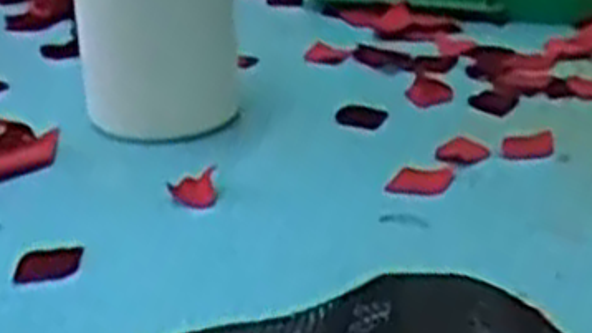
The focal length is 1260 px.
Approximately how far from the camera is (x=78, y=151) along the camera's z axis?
32.37 inches

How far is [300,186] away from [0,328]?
20.4cm

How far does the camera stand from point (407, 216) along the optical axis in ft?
2.38

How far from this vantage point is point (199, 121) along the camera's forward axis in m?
0.85

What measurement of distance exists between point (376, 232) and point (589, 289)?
5.06 inches

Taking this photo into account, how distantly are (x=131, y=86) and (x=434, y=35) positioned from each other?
270mm

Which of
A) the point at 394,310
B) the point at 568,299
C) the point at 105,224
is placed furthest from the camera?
the point at 105,224

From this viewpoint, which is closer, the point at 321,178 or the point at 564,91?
the point at 321,178

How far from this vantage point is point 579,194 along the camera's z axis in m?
0.74

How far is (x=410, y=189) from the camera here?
0.76 metres

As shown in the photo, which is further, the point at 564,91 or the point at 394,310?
the point at 564,91

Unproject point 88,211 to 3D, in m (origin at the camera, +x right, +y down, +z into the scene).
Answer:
(-0.117, 0.025, 0.739)

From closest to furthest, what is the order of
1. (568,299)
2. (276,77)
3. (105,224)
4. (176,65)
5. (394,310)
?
(394,310) → (568,299) → (105,224) → (176,65) → (276,77)

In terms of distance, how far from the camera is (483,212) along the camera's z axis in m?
0.71

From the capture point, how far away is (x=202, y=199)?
747mm

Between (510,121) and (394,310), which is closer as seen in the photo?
(394,310)

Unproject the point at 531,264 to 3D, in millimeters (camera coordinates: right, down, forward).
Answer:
(125, 52, 661)

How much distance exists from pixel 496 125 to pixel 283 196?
161 millimetres

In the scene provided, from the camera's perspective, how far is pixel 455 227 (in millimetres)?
693

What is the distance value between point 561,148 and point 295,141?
0.17 meters

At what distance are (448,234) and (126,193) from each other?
19.9 cm

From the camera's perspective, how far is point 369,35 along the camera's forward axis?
0.99m

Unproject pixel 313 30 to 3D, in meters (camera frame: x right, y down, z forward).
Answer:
(0.014, -0.109, 1.019)
